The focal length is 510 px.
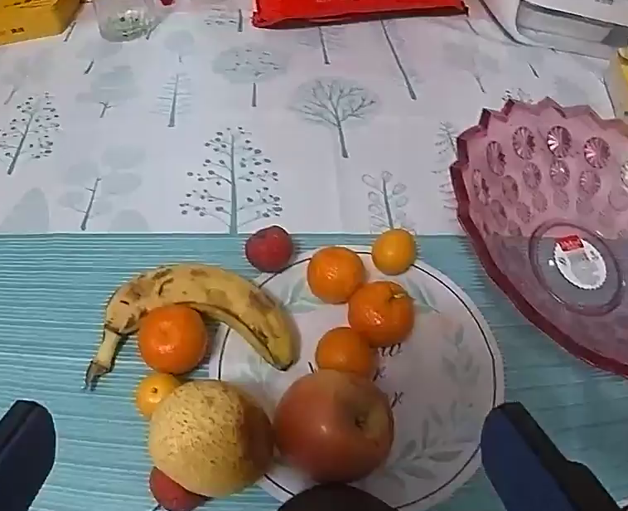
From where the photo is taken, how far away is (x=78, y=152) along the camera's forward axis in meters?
0.45

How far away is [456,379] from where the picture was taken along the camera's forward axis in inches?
13.33

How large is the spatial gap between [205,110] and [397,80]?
21.2 cm

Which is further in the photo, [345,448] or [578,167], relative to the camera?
[578,167]

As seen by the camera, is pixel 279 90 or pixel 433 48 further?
pixel 433 48

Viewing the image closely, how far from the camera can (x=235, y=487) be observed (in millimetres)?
247

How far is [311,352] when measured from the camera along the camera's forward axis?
13.52 inches

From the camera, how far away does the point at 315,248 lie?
0.40 meters

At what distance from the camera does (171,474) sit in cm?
23.9

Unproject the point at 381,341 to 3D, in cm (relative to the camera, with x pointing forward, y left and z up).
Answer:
(33.1, -4.5, -5.6)

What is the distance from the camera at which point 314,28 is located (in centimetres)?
59.4

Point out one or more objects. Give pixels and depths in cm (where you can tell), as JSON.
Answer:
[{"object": "yellow box", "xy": [13, 12], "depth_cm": 54.6}, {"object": "spotted banana", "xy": [211, 300], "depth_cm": 33.4}, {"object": "yellow pear", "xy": [206, 437], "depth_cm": 23.7}, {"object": "red apple", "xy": [332, 426], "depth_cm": 25.8}, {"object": "empty pink glass bowl", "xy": [608, 246]}]

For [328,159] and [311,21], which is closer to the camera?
[328,159]

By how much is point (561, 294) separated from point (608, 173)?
0.472ft

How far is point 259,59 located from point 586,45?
46.8 cm

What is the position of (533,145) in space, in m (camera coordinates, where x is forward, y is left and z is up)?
(0.428, -0.202, 0.099)

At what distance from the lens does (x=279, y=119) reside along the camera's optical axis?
484 millimetres

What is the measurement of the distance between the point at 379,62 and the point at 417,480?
447mm
